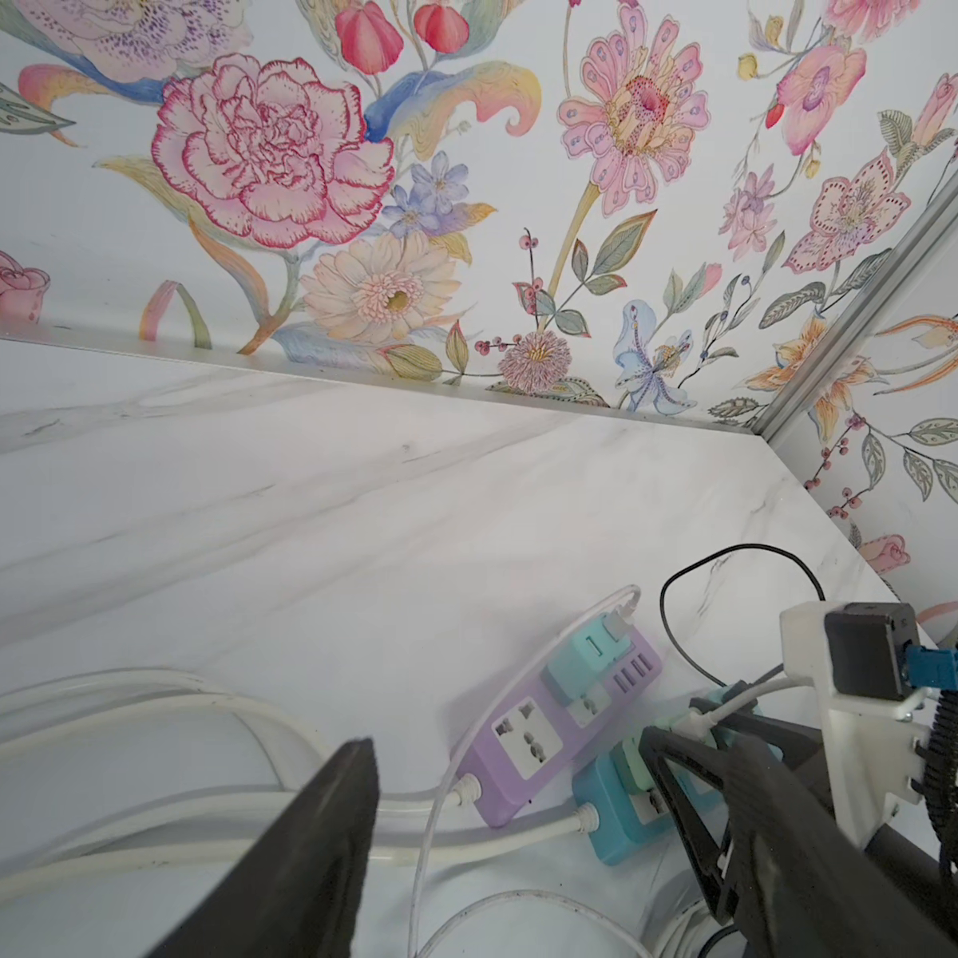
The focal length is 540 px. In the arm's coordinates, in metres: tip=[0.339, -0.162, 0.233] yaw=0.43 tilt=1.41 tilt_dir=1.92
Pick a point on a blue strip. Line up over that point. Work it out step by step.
Blue strip: pixel (613, 830)
Spot straight below the gripper: below the picture
Error right in the picture ≈ 0.129 m
Error up in the picture ≈ 0.076 m
Picture right, in the arm's axes = (cos(yaw), sin(yaw)) = (cos(0.43), sin(0.43)) = (0.909, 0.417)
Picture up, in the arm's axes = (-sin(yaw), cos(yaw)) = (-0.417, 0.909)
Move = error right · picture right + error up · picture up = 0.129 · (0.909, 0.417) + 0.076 · (-0.417, 0.909) = (0.086, 0.123) m
Target = tip + move = (0.339, -0.162) + (0.086, 0.123) = (0.425, -0.039) m
Distance to move = √(0.086² + 0.123²) = 0.150 m
Lined up before moving (within 0.02 m)? 0.150 ≥ 0.02, so no
